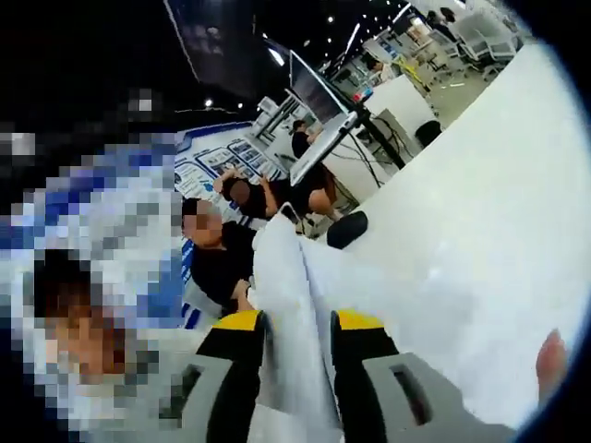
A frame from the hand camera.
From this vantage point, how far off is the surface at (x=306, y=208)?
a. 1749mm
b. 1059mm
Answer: a
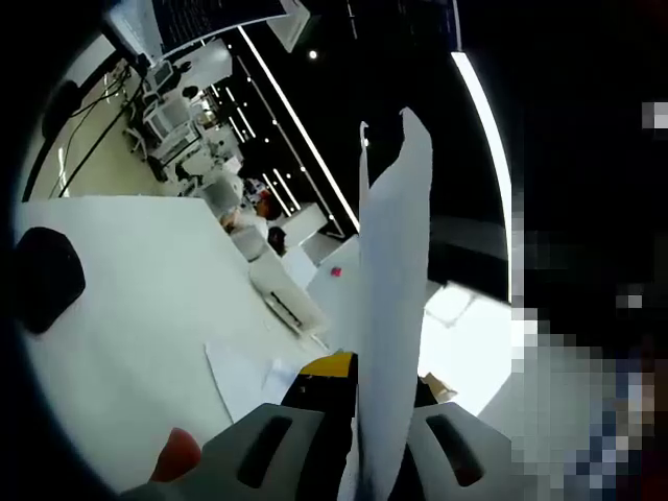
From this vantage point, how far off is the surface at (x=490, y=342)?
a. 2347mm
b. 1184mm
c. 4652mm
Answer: a
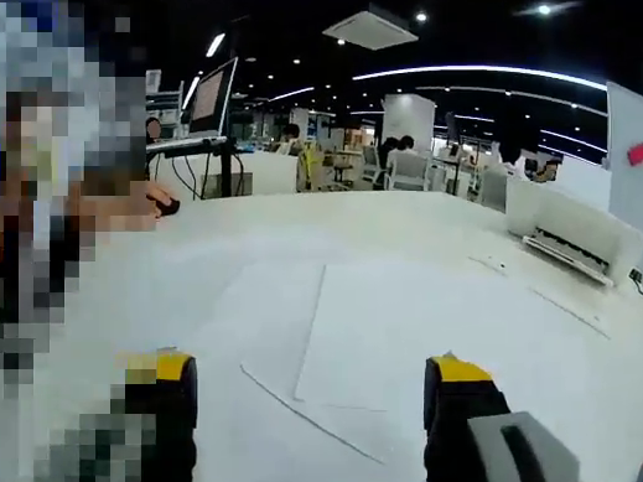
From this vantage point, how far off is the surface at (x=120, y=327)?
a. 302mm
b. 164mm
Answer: b
